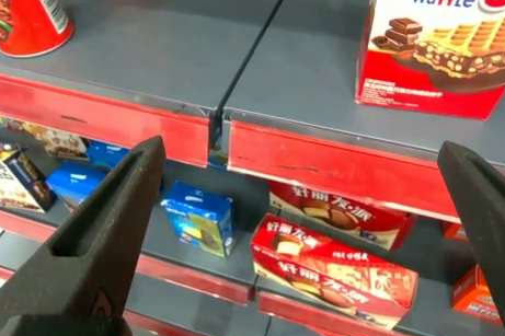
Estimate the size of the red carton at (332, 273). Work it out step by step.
Actual size ≈ 23.8 cm
Edge pixels: (252, 241), (411, 305)
Apparent size = √((411 − 252)² + (305 − 241)²) = 171 px
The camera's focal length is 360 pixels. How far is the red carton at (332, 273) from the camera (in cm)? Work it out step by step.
Depth = focal length × actual size ÷ apparent size = 360 × 23.8 ÷ 171 = 50.1 cm
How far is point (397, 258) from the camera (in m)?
0.631
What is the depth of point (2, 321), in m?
0.063
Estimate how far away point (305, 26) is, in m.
0.356
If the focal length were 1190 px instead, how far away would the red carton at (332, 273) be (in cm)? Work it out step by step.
Depth = focal length × actual size ÷ apparent size = 1190 × 23.8 ÷ 171 = 165.6 cm
